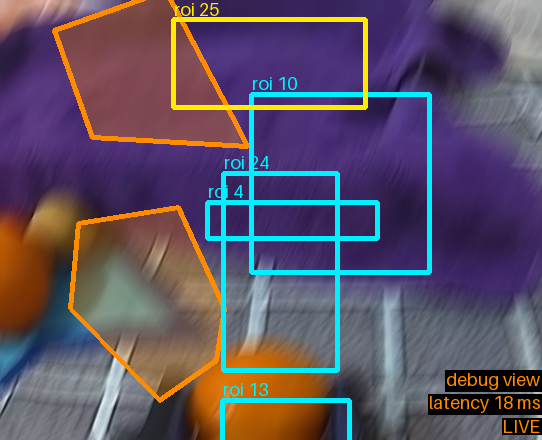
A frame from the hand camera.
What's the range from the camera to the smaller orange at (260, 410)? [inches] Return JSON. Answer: {"value_in": 4.0}
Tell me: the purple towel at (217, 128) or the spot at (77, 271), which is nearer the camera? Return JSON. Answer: {"value": "spot at (77, 271)"}
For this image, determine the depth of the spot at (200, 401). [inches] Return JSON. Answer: {"value_in": 4.2}
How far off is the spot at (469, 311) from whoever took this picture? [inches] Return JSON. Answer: {"value_in": 6.0}
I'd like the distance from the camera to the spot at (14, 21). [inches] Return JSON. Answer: {"value_in": 16.5}
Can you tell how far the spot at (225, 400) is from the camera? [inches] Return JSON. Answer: {"value_in": 4.0}
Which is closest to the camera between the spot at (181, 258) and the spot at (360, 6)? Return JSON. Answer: {"value": "spot at (181, 258)"}
